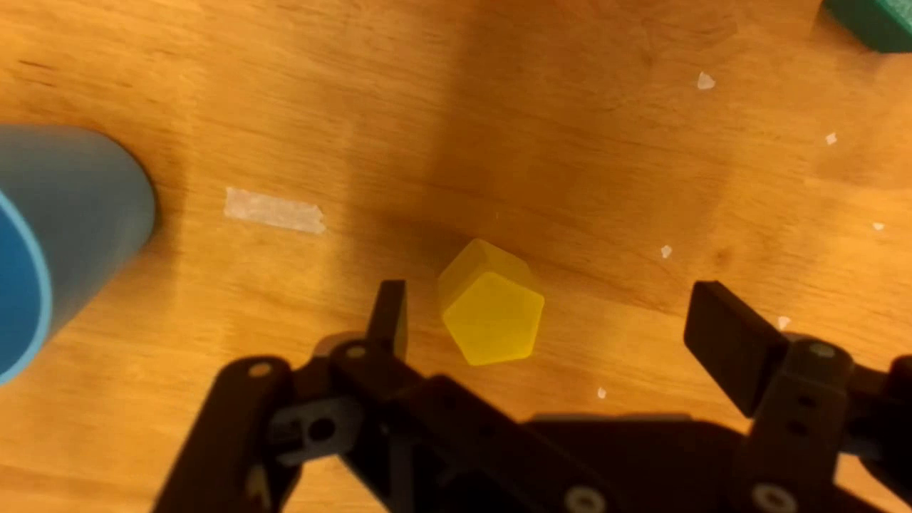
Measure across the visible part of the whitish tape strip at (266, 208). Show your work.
Actual size ≈ 4.1 cm
Opposite edges: (225, 201), (321, 219)
Apparent size = √((321 − 225)² + (219 − 201)²) = 98 px
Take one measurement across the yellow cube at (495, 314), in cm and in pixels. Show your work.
Actual size ≈ 5.2 cm
Opposite edges: (464, 249), (517, 359)
Apparent size = √((517 − 464)² + (359 − 249)²) = 122 px
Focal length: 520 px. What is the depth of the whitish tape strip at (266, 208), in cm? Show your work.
Distance from the camera = focal length × actual size / apparent size = 520 × 4.1 / 98 = 21.8 cm
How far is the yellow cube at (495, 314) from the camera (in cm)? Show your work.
Distance from the camera = focal length × actual size / apparent size = 520 × 5.2 / 122 = 22.2 cm
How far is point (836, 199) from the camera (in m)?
0.23
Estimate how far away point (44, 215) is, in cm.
14.0
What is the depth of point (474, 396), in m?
0.09
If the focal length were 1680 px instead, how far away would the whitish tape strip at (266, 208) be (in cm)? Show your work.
Distance from the camera = focal length × actual size / apparent size = 1680 × 4.1 / 98 = 70.3 cm
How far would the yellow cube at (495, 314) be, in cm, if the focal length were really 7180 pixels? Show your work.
Distance from the camera = focal length × actual size / apparent size = 7180 × 5.2 / 122 = 306.0 cm
